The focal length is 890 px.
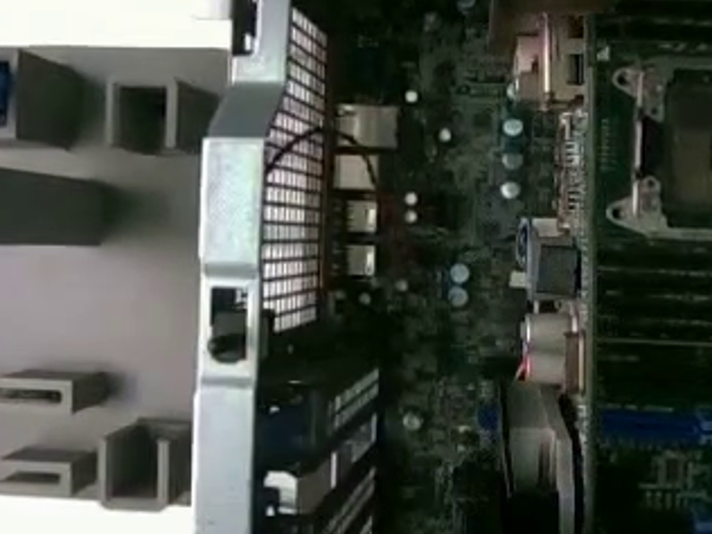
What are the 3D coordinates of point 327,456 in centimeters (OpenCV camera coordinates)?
(-0.8, 6.2, 29.7)

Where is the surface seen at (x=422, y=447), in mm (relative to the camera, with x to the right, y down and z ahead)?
(29, 77, 382)

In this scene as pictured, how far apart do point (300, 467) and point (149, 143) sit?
0.605ft

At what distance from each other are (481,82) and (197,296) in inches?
6.36

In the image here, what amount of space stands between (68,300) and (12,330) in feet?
0.101

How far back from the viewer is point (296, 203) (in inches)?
12.32

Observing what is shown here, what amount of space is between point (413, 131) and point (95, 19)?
0.543 feet

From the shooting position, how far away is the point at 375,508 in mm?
377

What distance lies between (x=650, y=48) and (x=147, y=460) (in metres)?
0.282

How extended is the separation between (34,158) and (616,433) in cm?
29.1

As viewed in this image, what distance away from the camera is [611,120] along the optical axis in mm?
358

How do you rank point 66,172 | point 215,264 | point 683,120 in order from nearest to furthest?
point 215,264 → point 683,120 → point 66,172

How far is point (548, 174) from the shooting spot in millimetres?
362

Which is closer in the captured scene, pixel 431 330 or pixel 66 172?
pixel 431 330

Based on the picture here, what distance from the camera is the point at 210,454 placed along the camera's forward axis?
243mm

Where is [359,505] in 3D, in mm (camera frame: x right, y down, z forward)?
(2, 92, 347)

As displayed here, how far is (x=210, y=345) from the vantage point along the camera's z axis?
9.44 inches

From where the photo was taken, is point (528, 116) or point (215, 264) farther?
point (528, 116)

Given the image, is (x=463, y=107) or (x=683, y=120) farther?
(x=463, y=107)

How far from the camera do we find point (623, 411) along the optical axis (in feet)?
1.183

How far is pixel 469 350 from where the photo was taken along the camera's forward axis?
1.231ft

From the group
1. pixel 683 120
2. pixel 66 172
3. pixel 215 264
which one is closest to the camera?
pixel 215 264

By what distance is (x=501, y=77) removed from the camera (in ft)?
1.206
